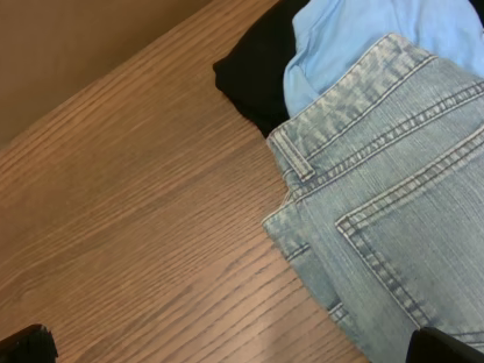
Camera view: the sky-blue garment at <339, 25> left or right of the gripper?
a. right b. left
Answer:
a
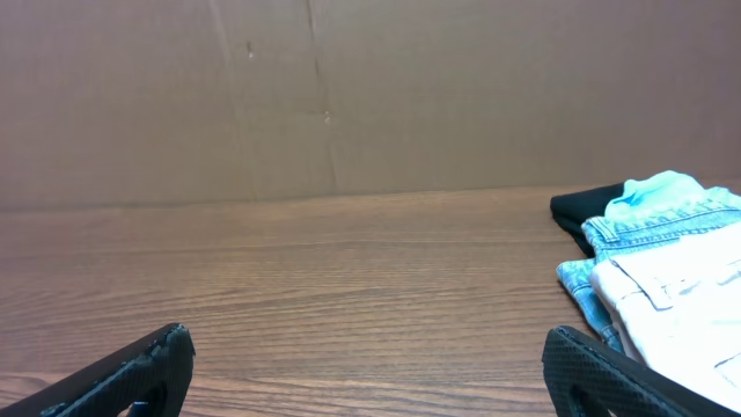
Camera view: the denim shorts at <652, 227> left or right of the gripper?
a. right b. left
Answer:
a
